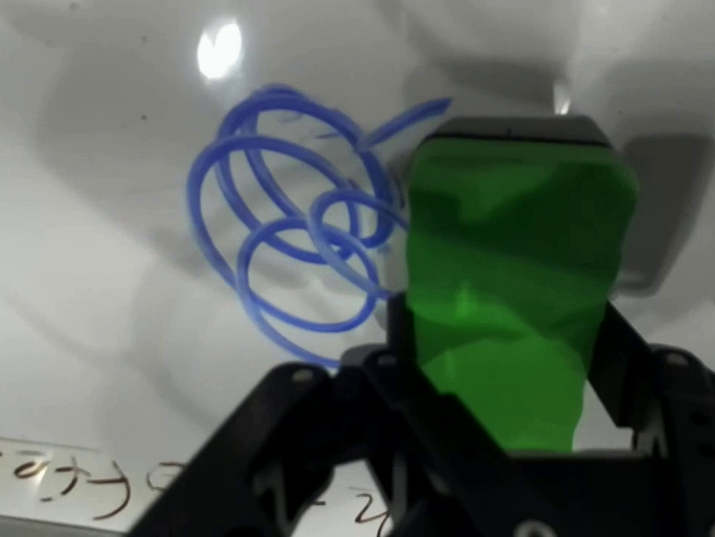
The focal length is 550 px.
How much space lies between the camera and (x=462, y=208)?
134mm

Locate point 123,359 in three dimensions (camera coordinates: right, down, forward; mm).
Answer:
(-80, 31, 194)

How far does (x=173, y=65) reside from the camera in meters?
0.142

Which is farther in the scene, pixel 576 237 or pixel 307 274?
pixel 307 274

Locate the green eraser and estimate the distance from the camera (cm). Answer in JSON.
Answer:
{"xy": [521, 224], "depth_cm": 13.4}

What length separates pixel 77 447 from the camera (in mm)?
217

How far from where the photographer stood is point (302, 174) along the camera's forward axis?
15.5cm

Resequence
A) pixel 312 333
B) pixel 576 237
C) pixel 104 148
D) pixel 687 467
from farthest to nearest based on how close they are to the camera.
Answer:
pixel 312 333 → pixel 104 148 → pixel 576 237 → pixel 687 467

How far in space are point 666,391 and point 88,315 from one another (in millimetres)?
169

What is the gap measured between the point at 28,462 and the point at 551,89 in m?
0.232

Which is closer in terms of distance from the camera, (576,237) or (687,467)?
(687,467)

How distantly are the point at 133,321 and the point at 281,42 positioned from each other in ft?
0.339

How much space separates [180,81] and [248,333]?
0.266 feet

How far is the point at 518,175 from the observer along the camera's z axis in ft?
0.424

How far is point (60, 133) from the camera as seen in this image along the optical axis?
153 mm

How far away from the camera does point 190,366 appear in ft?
0.636

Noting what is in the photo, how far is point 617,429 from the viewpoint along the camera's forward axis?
0.631 feet

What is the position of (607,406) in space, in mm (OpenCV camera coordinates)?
(66, 36, 139)
